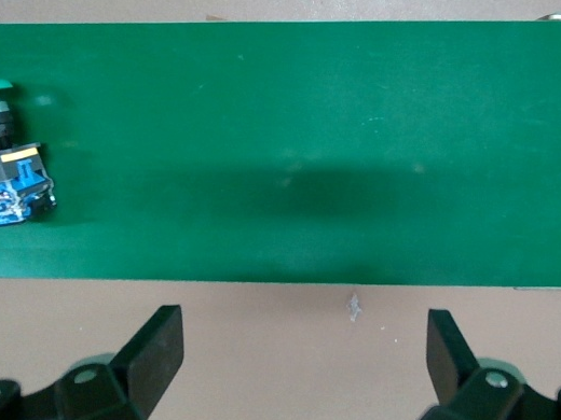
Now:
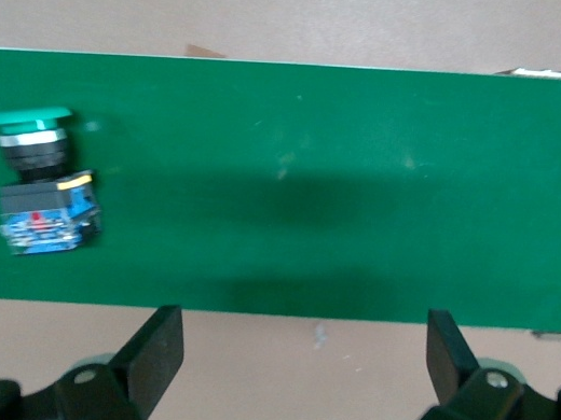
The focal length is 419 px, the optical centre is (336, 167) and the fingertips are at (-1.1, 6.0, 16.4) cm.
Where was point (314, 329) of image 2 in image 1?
[348, 301]
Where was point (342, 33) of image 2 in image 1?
out of view
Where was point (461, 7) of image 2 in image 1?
out of view
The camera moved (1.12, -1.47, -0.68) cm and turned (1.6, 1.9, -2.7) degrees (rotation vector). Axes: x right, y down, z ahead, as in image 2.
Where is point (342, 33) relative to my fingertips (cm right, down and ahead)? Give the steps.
Same point in image 1: out of view, so can't triangulate
Depth by eye ≈ 29.4 cm
Right of the camera = (x − centre x) × depth / focal length = (342 − 336) × 29.4 / 419 = 0.4 cm
Down from the camera = (y − centre y) × depth / focal length = (33 − 167) × 29.4 / 419 = -9.4 cm
From the fingertips = (right, down, depth) − fingertips = (0.4, -9.4, 29.4) − (-1.1, 6.0, 16.4) = (1.5, -15.4, 13.0) cm
Between the fingers? no
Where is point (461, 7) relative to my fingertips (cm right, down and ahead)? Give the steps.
Same point in image 1: out of view, so can't triangulate
Depth by eye ≈ 28.9 cm
Right of the camera ≈ 8.7 cm
Down from the camera ≈ -11.2 cm
From the fingertips = (right, down, depth) − fingertips = (8.7, -11.2, 28.9) − (-1.1, 6.0, 16.4) = (9.8, -17.2, 12.5) cm
Between the fingers? no
